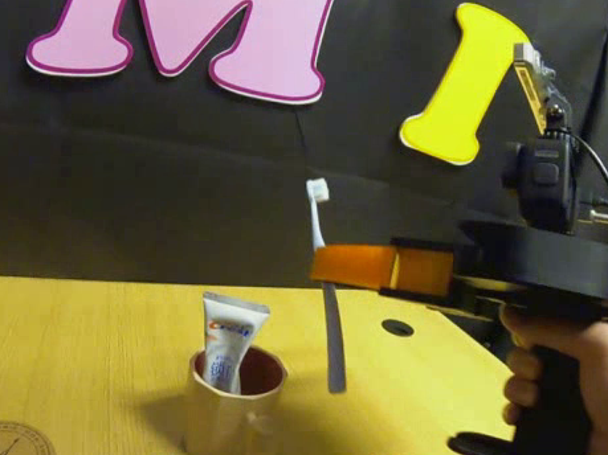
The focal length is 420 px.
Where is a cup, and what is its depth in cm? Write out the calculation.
Position in the image: (227, 413)
Edges: (188, 403), (272, 411)
Apparent size = sqrt((272 - 188)**2 + (411 - 403)**2) = 84 px
True size ~ 6.4 cm
Depth = focal length * true size / apparent size = 420 * 6.4 / 84 = 32.0 cm
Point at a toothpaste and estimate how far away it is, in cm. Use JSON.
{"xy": [239, 316], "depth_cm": 29.2}
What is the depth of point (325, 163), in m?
0.557
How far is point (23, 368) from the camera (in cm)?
36.7
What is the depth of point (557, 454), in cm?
16.5
